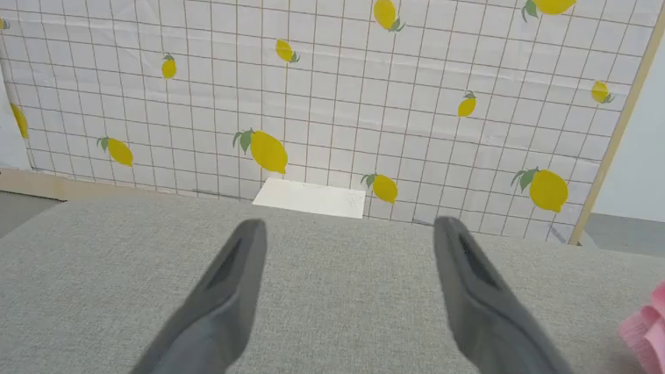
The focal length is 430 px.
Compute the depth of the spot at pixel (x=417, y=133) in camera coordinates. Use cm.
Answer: 89.2
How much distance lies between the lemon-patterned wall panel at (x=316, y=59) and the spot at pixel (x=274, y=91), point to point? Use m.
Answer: 0.110
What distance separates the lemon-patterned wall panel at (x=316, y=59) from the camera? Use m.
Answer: 0.851
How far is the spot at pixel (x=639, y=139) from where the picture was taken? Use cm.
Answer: 100.6
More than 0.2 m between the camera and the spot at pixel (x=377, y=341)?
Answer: Yes.
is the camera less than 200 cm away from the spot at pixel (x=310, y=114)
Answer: Yes.
